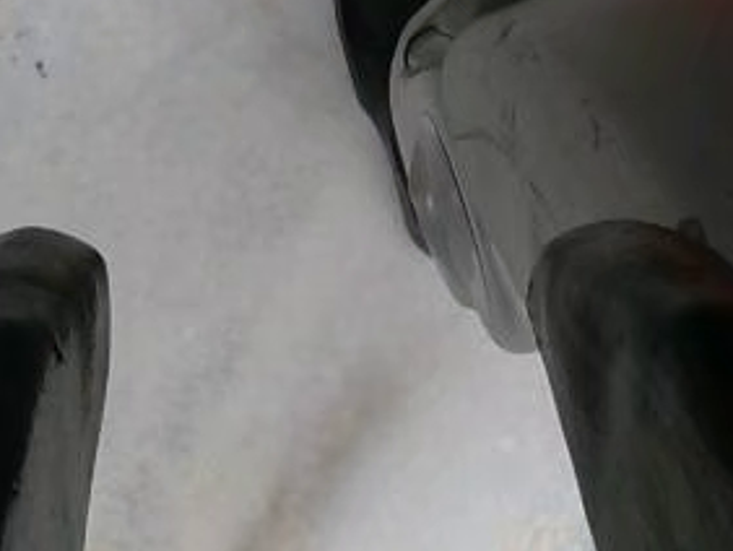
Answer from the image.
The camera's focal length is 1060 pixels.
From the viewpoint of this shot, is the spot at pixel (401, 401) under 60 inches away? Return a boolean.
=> true
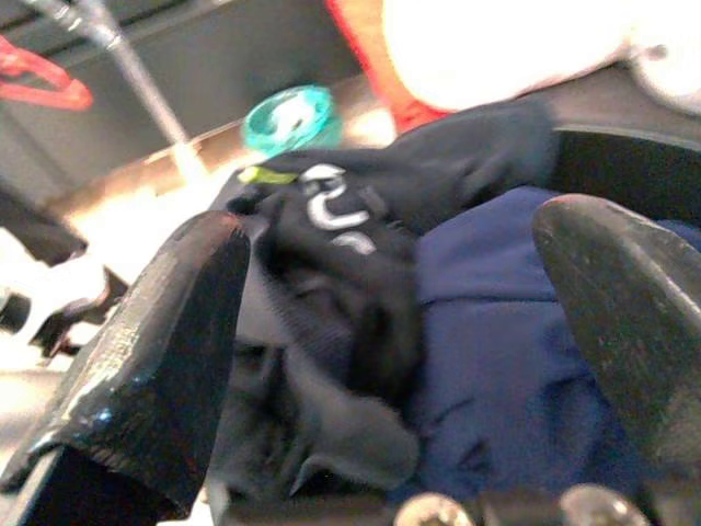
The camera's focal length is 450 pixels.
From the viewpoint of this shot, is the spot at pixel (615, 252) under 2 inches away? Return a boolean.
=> false
